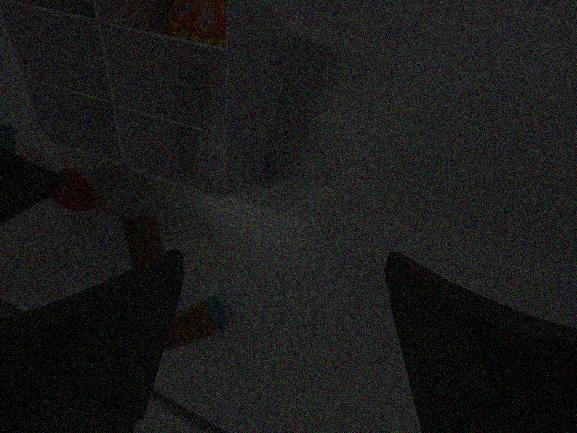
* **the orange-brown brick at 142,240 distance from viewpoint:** 15 inches
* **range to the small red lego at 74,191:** 15 inches
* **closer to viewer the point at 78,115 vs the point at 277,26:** the point at 277,26
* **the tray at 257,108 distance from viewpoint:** 11 inches
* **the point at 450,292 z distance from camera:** 4 inches
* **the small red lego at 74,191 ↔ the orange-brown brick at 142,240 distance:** 4 inches
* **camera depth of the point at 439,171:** 11 inches
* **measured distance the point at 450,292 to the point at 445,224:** 8 inches
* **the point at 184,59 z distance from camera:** 12 inches
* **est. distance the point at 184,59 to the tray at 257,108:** 3 inches
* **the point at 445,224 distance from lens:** 11 inches
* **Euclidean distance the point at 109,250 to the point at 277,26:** 12 inches
